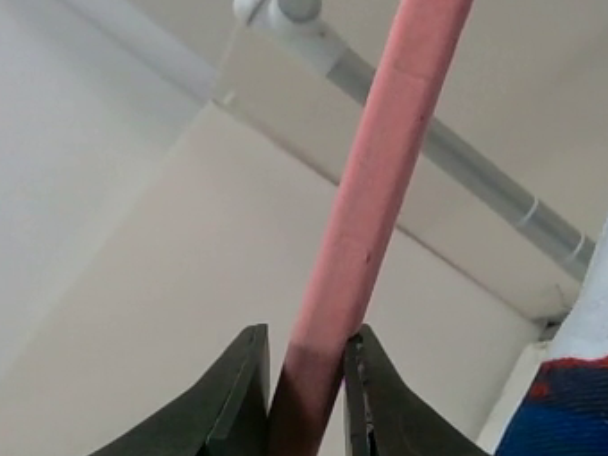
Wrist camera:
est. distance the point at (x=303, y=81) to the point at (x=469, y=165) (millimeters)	482
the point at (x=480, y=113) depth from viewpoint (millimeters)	719
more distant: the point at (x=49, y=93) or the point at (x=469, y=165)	point at (x=49, y=93)
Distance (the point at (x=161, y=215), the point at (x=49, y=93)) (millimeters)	228
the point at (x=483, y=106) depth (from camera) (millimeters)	706
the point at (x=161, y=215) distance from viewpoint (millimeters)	949
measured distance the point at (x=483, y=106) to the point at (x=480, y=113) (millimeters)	13
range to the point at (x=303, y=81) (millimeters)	837
